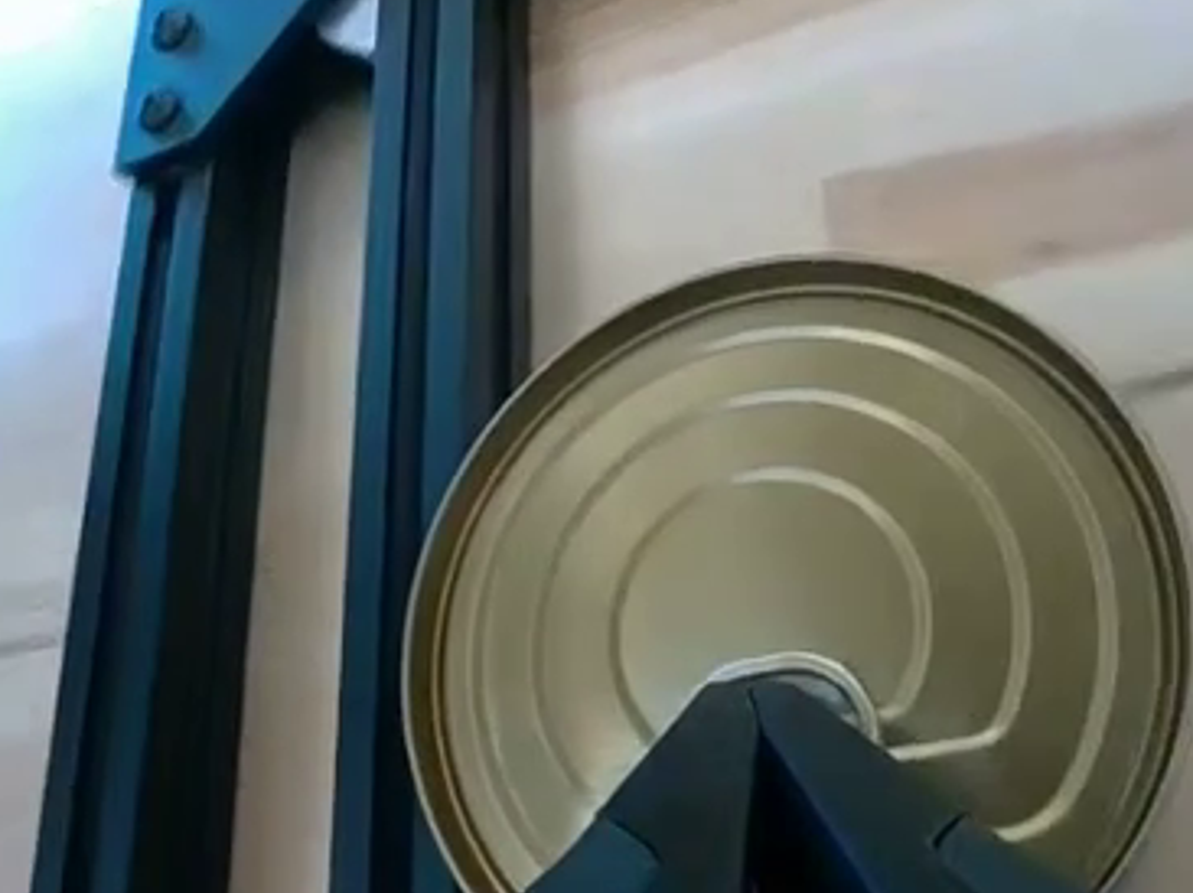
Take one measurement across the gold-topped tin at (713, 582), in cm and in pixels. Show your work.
Actual size ≈ 8.1 cm
Edge pixels: (414, 596), (1186, 562)
Apparent size = √((1186 − 414)² + (596 − 562)²) = 773 px
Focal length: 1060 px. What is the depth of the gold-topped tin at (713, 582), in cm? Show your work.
Depth = focal length × actual size / apparent size = 1060 × 8.1 / 773 = 11.1 cm
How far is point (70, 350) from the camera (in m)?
0.21
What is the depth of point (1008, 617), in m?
0.11
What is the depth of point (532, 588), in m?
0.12
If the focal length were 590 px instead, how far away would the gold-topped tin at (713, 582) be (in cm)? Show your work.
Depth = focal length × actual size / apparent size = 590 × 8.1 / 773 = 6.2 cm
